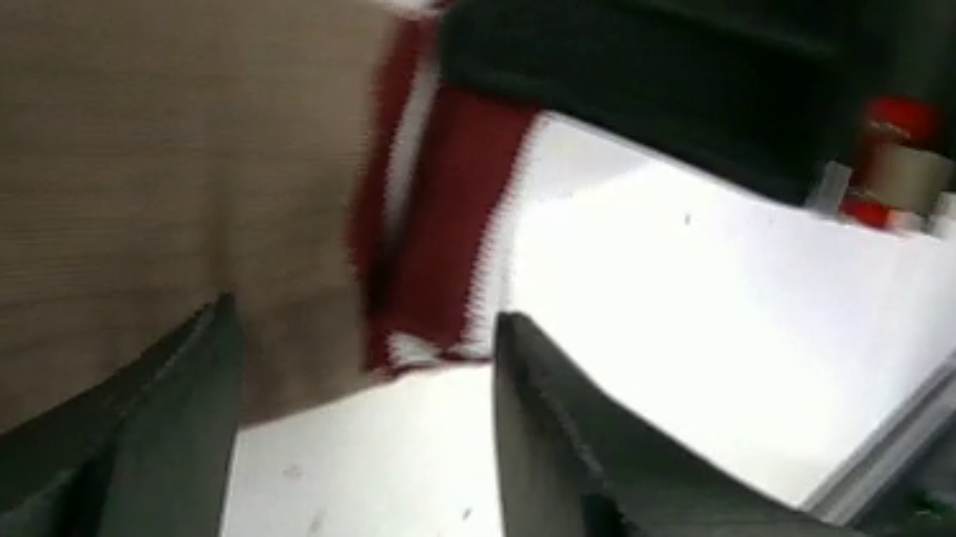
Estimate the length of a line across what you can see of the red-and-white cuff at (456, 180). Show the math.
True span ~ 3.1 cm
Edge pixels: (367, 165), (516, 191)
Span in pixels = sqrt((516 - 367)**2 + (191 - 165)**2) = 151 px
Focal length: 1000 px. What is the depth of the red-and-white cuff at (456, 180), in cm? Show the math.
Depth = focal length * true span / span in pixels = 1000 * 3.1 / 151 = 20.5 cm
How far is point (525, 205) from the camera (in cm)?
23.9
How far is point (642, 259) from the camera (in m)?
0.280
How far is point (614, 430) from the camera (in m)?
0.096
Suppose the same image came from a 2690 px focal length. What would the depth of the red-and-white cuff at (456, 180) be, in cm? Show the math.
Depth = focal length * true span / span in pixels = 2690 * 3.1 / 151 = 55.2 cm
